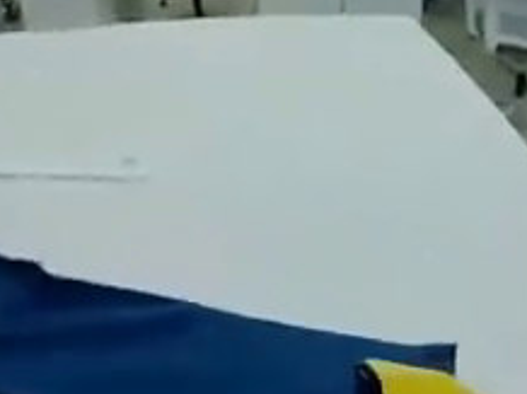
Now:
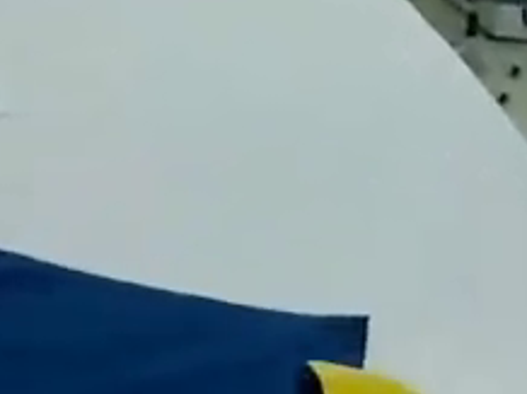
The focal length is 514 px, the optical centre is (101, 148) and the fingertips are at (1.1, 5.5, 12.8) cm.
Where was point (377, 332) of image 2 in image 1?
[459, 358]
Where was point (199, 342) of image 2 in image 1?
[315, 367]
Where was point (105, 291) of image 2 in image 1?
[248, 328]
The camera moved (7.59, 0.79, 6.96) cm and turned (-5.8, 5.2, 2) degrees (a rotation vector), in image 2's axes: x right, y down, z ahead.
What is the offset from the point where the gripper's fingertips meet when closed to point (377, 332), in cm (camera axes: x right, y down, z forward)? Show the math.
Match in image 1: (459, 358)
Lens distortion: too large to triangulate
Depth ≈ 21.9 cm
Right of the camera ≈ 13.9 cm
Down from the camera ≈ 9.3 cm
Offset = (right, down, depth) − fingertips = (13.9, 9.3, 21.9) − (1.1, 5.5, 12.8) = (12.8, 3.8, 9.1) cm
Would the fingertips close on that exact spot? no
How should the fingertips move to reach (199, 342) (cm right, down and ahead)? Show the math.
Match in image 1: (315, 367)
Lens distortion: too large to triangulate
Depth ≈ 23.4 cm
Right of the camera ≈ 4.8 cm
Down from the camera ≈ 9.4 cm
Offset = (right, down, depth) − fingertips = (4.8, 9.4, 23.4) − (1.1, 5.5, 12.8) = (3.7, 3.9, 10.6) cm
Would the fingertips close on that exact spot? no
